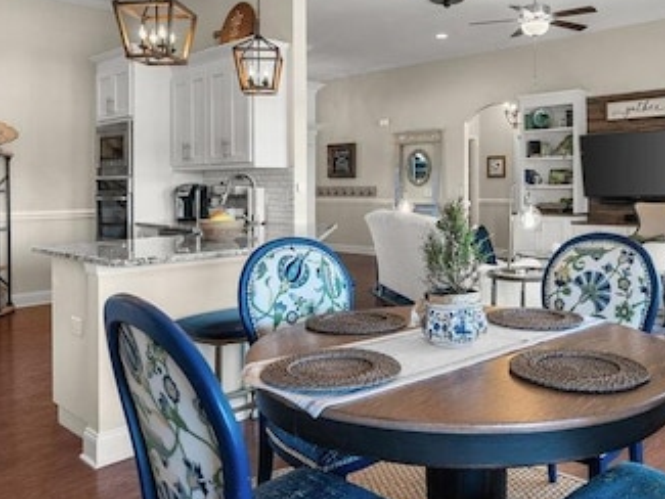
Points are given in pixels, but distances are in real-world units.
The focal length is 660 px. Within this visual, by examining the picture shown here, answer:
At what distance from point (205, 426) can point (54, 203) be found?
6.23 meters

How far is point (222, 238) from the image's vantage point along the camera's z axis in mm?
3810

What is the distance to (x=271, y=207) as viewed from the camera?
493cm

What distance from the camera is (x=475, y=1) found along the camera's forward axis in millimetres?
6497

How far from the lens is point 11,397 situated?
13.3 feet

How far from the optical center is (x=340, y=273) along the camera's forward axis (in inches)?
107

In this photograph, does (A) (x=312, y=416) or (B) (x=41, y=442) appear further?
(B) (x=41, y=442)

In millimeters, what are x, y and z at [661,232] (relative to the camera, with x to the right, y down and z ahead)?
(3404, -169, 6455)

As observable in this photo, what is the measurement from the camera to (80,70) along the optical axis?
6.85 m

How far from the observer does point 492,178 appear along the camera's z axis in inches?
394

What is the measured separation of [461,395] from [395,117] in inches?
361

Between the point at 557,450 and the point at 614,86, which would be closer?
the point at 557,450

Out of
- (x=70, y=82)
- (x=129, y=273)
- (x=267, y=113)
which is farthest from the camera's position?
(x=70, y=82)

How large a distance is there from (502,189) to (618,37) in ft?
10.3

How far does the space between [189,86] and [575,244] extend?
3722 millimetres

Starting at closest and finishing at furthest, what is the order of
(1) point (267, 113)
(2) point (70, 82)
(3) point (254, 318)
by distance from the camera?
(3) point (254, 318) → (1) point (267, 113) → (2) point (70, 82)

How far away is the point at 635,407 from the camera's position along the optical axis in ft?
4.36

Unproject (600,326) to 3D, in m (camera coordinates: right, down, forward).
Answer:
(0.85, 0.24, 2.04)

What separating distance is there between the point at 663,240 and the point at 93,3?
6.20 meters

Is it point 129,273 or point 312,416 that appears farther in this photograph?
point 129,273

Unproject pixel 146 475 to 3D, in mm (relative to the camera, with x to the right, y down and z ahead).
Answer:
(-354, 437, 1433)

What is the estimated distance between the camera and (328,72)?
10.9 m

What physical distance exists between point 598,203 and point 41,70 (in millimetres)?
6104
